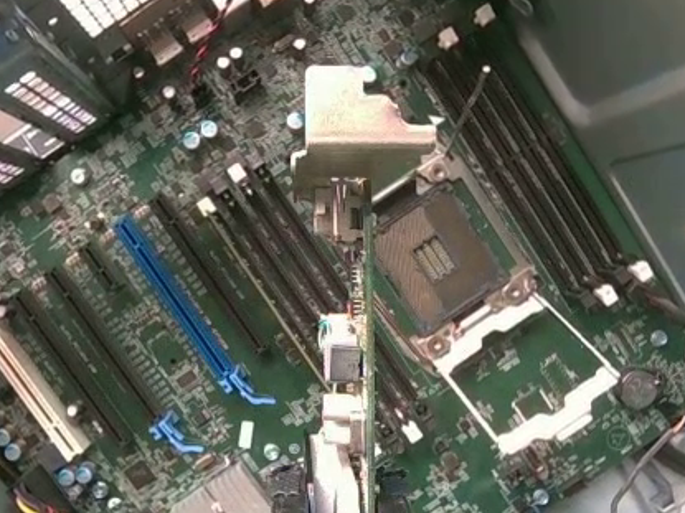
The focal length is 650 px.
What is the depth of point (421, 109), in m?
0.315
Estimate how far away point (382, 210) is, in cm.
31.7
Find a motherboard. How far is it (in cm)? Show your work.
Pixel: (132, 304)
Edge pixels: (58, 484), (560, 120)
Span in pixels = √((560 - 58)² + (484 - 120)²) = 620 px
Real span ≈ 30.6 cm
Distance = focal length × real span / span in pixels = 650 × 30.6 / 620 = 32.1 cm
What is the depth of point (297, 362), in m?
0.322
